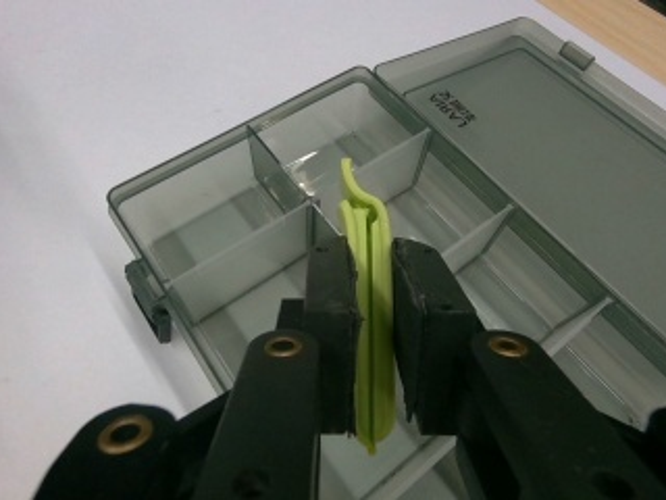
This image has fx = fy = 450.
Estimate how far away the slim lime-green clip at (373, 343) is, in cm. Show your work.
Actual size ~ 4.7 cm
Endpoints: (362, 191), (381, 438)
Apparent size = sqrt((381 - 362)**2 + (438 - 191)**2) = 248 px
Depth = focal length * actual size / apparent size = 450 * 4.7 / 248 = 8.5 cm
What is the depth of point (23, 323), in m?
0.191
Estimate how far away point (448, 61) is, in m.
0.251
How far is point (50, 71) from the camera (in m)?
0.265
